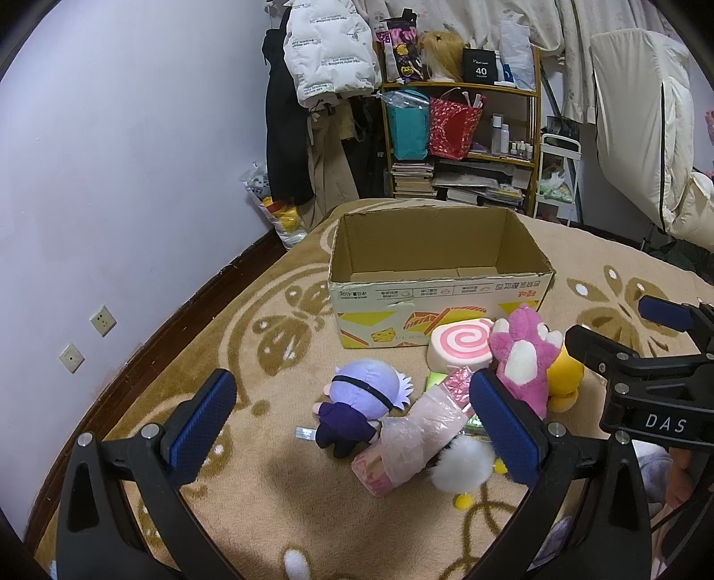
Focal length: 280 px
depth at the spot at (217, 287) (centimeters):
117.5
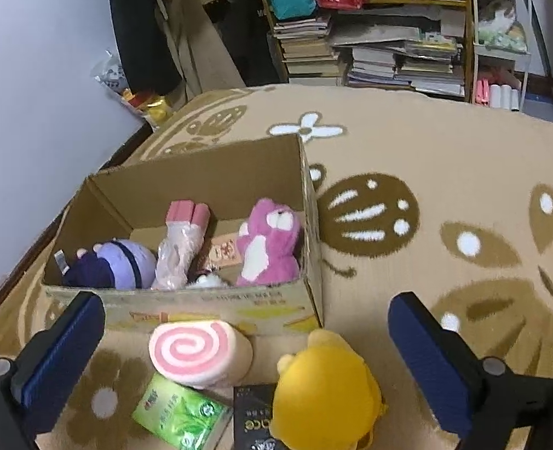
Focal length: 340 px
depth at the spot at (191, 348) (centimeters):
25.4
